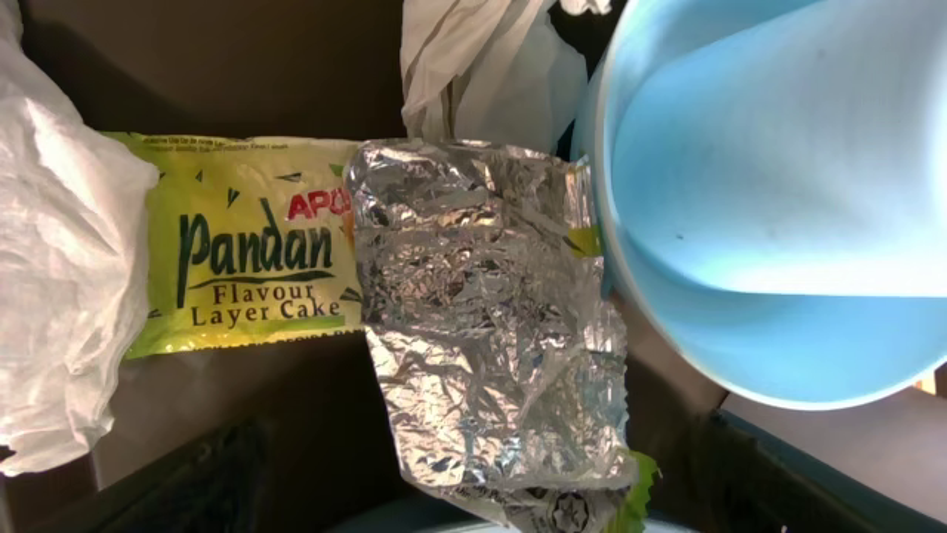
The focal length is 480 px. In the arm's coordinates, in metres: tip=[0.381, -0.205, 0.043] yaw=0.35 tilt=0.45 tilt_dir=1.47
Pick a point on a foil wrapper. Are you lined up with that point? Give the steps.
Foil wrapper: pixel (494, 327)
Where the gripper would land: (466, 426)
Error right in the image ≈ 0.007 m
Error up in the image ≈ 0.020 m
Image right, in the arm's axes = (cos(yaw), sin(yaw)) = (cos(0.35), sin(0.35)) = (0.939, 0.343)
Image up, in the arm's axes = (-sin(yaw), cos(yaw)) = (-0.343, 0.939)
Move = error right × image right + error up × image up = 0.007 × (0.939, 0.343) + 0.020 × (-0.343, 0.939) = (0.000, 0.021) m
Target = tip + move = (0.381, -0.205) + (0.000, 0.021) = (0.381, -0.184) m
Length of the move = √(0.000² + 0.021²) = 0.021 m
Lined up (within 0.02 m)? 0.021 ≥ 0.02, so no
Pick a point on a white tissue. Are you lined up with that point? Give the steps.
White tissue: pixel (77, 184)
Where the gripper would land: (466, 426)
Error right in the image ≈ -0.076 m
Error up in the image ≈ 0.049 m
Image right, in the arm's axes = (cos(yaw), sin(yaw)) = (cos(0.35), sin(0.35)) = (0.939, 0.343)
Image up, in the arm's axes = (-sin(yaw), cos(yaw)) = (-0.343, 0.939)
Move = error right × image right + error up × image up = -0.076 × (0.939, 0.343) + 0.049 × (-0.343, 0.939) = (-0.088, 0.020) m
Target = tip + move = (0.381, -0.205) + (-0.088, 0.020) = (0.293, -0.185) m
Length of the move = √((-0.088)² + 0.020²) = 0.090 m
Lined up (within 0.02 m)? 0.090 ≥ 0.02, so no
